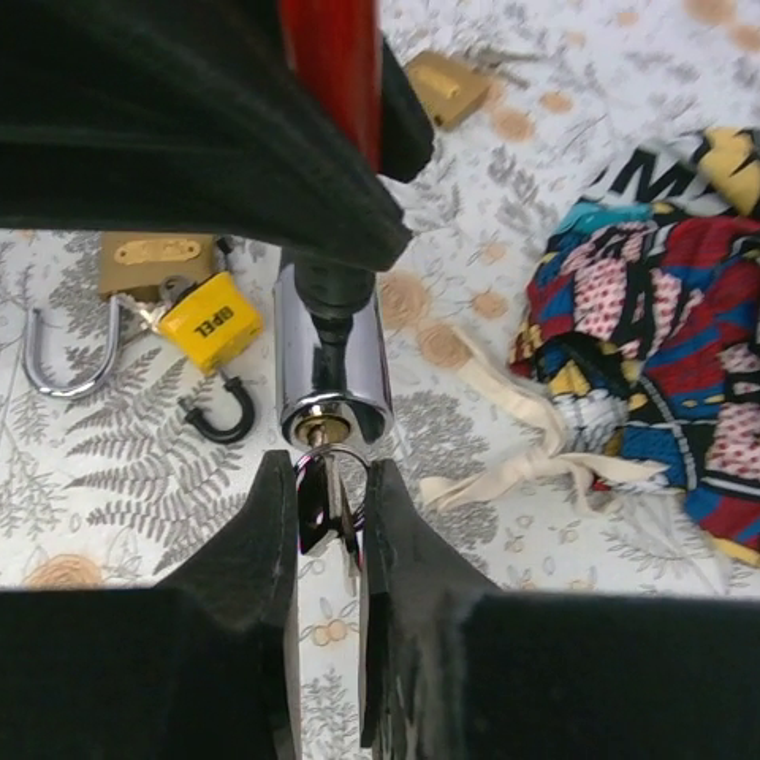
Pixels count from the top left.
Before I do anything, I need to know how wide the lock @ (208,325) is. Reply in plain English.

About 45 mm.

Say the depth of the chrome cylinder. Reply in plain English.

148 mm or so.

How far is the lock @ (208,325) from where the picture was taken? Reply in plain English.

365 mm or so.

